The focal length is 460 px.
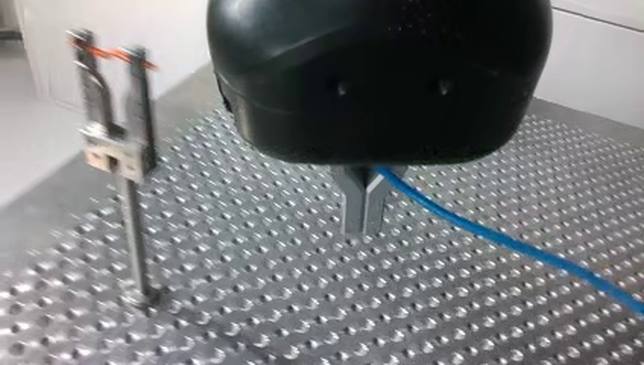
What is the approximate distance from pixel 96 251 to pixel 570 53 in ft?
3.347

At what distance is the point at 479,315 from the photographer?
1.100 feet

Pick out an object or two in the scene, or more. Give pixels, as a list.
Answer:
- blue cable (517, 242)

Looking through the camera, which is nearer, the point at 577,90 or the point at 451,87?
the point at 451,87

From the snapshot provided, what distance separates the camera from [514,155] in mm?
525

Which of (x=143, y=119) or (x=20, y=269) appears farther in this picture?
(x=20, y=269)

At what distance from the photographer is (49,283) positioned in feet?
0.968

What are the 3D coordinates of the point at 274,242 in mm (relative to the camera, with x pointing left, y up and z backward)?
(40, -38, -356)

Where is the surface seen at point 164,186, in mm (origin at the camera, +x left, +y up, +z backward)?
(134, 5, -384)

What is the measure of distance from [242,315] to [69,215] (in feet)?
0.506

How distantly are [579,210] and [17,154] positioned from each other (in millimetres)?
1507

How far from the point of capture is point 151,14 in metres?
1.299

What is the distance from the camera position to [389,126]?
0.289 ft

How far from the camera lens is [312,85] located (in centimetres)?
8.1

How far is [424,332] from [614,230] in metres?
0.255

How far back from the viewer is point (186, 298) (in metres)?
0.304

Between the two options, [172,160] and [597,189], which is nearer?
[172,160]

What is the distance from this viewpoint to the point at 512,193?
1.522 ft
